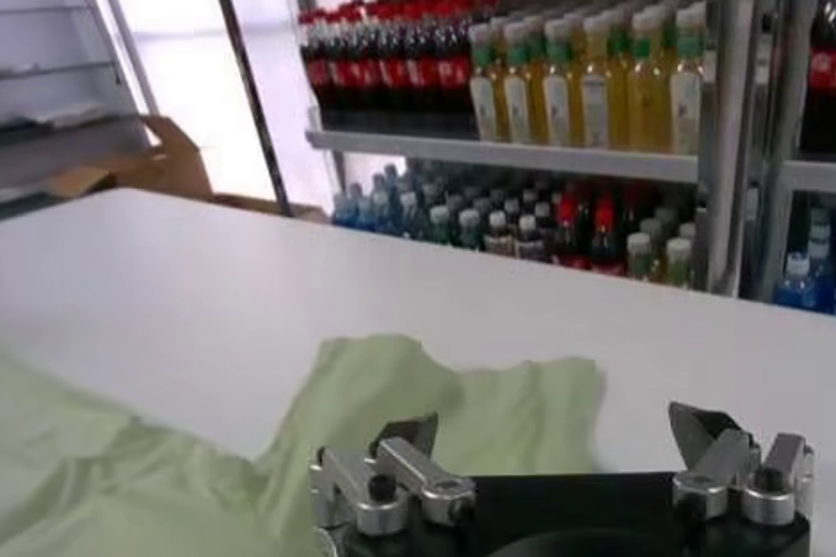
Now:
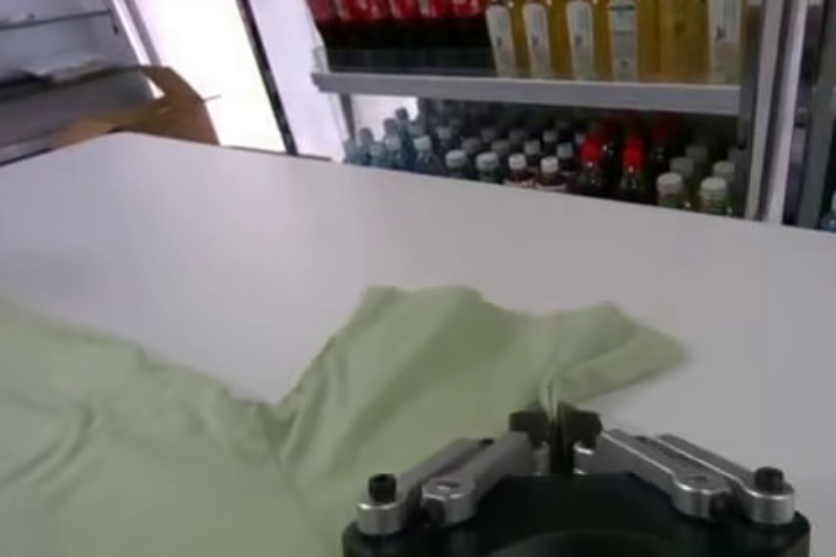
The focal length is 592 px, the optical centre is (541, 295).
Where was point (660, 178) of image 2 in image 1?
[630, 238]
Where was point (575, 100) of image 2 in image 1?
[552, 165]
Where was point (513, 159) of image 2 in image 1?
[493, 216]
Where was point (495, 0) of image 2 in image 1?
[479, 72]
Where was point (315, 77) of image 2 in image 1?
[309, 135]
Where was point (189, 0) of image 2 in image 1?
[190, 55]
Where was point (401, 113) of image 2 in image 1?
[389, 169]
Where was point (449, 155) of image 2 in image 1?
[433, 210]
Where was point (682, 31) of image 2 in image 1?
[648, 106]
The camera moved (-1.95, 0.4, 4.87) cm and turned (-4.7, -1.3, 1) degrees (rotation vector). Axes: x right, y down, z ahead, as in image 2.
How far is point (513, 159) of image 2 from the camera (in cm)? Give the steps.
In image 1: (493, 216)
Lens distortion: small
With the camera's turn undone = (493, 216) rotated by (4.7, 1.3, -1) degrees = (504, 167)
Shift in x = 504 - 513 = -9 px, too small to triangulate
Estimated depth ~ 106.4 cm
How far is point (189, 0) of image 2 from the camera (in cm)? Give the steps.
In image 1: (190, 55)
Lens distortion: small
With the camera's turn undone = (190, 55) rotated by (4.7, 1.3, -1) degrees = (191, 6)
Shift in y = 6 - 0 = 6 px, too small to triangulate
Estimated depth ~ 235.6 cm
